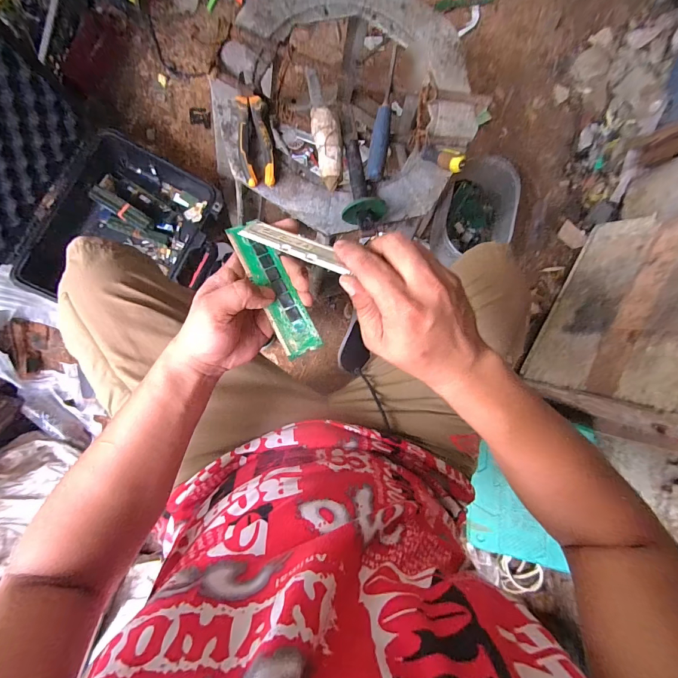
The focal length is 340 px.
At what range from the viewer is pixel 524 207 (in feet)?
2.808

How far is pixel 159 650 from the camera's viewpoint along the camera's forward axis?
0.599 feet

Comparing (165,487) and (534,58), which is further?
(534,58)

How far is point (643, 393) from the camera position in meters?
0.620

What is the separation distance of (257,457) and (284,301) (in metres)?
0.180

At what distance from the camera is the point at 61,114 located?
651 mm

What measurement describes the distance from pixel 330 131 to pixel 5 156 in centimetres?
57.9

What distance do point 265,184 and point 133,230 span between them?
0.451m

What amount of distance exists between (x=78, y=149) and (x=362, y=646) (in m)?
0.926

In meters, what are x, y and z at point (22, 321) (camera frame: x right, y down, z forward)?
(-0.703, -0.038, 0.766)

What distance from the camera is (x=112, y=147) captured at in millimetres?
785

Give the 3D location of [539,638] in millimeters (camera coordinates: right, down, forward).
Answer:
(122, 183, 210)

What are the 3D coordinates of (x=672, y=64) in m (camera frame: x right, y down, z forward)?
(0.964, -0.791, 0.994)

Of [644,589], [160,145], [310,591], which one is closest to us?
[310,591]

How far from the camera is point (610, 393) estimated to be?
2.250ft

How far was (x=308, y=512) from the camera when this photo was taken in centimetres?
27.9

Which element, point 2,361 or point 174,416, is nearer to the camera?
point 174,416

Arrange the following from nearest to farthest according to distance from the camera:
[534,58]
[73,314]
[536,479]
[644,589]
[644,589] → [536,479] → [73,314] → [534,58]

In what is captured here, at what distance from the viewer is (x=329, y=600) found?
20.9cm

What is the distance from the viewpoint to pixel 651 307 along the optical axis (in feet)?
2.309

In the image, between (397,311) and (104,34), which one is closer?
(397,311)

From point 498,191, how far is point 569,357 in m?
0.428

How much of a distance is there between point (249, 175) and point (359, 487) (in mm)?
438
